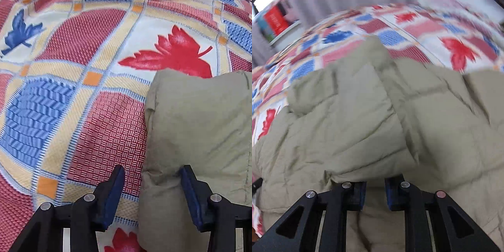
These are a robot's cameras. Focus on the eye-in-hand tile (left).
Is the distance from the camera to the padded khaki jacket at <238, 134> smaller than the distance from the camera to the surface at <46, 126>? yep
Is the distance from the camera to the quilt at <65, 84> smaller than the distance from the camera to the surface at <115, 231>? nope
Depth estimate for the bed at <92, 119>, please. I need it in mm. 144
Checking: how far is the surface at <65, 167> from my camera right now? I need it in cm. 12.3
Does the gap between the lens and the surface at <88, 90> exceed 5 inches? yep
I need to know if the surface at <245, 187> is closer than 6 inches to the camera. yep
